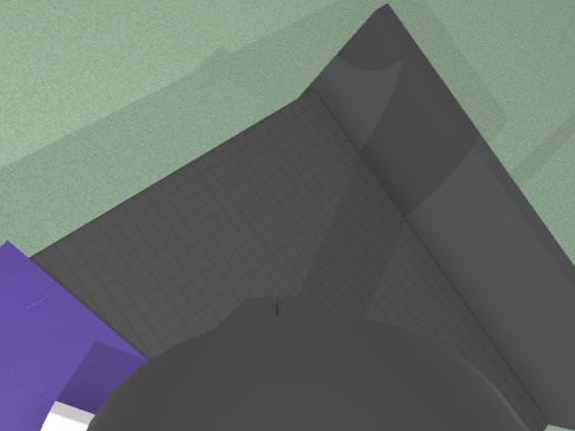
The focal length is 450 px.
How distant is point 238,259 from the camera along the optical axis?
1.710 ft

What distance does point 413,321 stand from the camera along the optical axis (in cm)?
59.6

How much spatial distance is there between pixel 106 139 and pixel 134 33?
1.357ft

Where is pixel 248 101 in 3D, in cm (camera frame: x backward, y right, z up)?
(-163.0, -14.7, 41.9)

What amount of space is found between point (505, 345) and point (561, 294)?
145 millimetres

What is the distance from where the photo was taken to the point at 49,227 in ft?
4.161

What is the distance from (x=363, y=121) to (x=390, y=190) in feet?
0.343

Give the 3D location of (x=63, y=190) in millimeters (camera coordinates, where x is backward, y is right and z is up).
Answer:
(-1307, -688, 77)

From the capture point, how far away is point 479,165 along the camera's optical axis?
50.3 centimetres

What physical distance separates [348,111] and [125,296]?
368 millimetres

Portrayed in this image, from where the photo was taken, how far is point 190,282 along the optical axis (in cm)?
49.3

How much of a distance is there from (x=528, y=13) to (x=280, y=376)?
2.824 meters

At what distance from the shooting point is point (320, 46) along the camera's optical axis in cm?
181.8

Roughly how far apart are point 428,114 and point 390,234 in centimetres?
17.1

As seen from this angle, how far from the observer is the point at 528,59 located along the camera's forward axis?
2294 mm

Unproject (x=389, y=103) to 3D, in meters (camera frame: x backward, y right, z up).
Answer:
(-0.546, 0.120, 0.135)

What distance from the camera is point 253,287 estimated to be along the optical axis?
0.520 m

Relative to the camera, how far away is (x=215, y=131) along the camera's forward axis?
1551 millimetres
